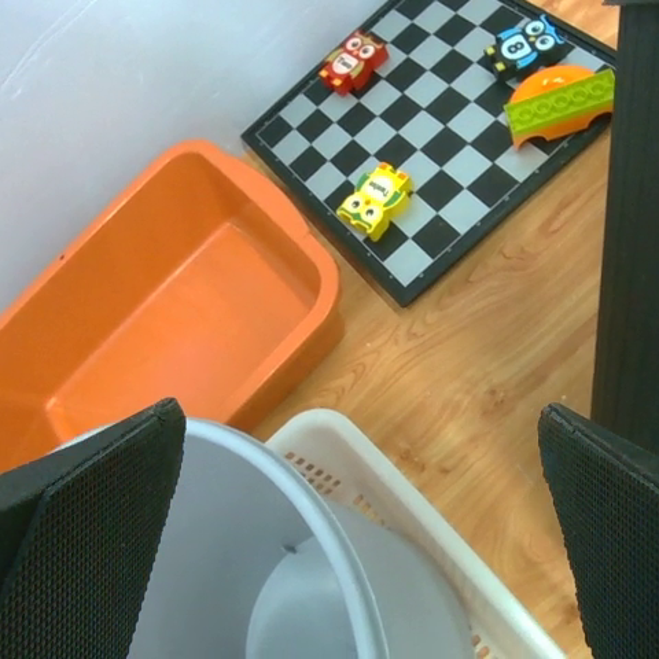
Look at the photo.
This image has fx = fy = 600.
In this image, how far are the gripper's fingertips from the white basket @ (332, 453)? 324 mm
In this image, how far are the gripper's fingertips from the yellow toy @ (378, 199)? 449 mm
